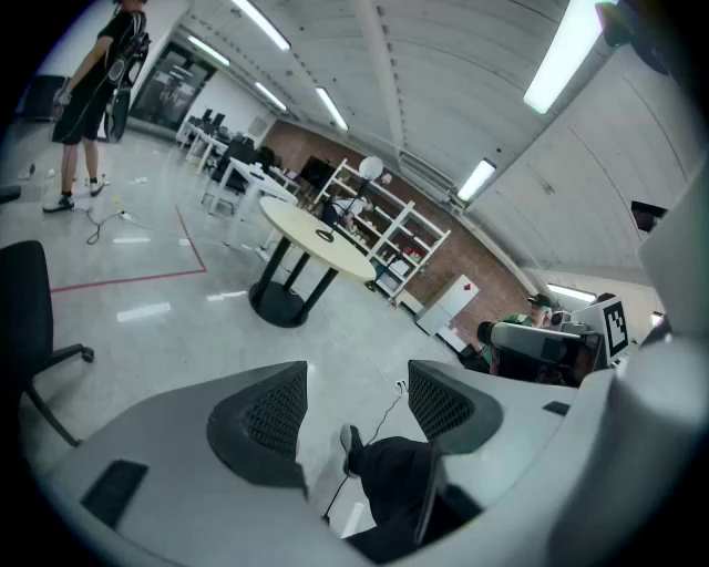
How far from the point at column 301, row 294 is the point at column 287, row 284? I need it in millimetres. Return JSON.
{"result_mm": 235}
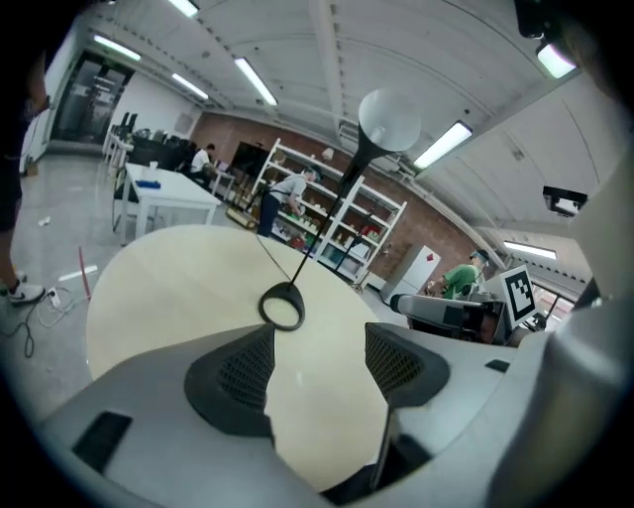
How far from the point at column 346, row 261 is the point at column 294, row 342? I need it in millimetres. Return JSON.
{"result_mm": 3216}
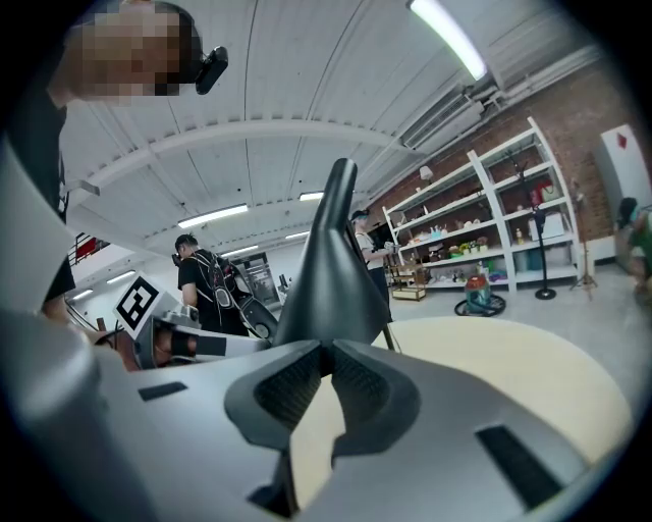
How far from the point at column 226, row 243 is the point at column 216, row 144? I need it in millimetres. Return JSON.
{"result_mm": 3506}
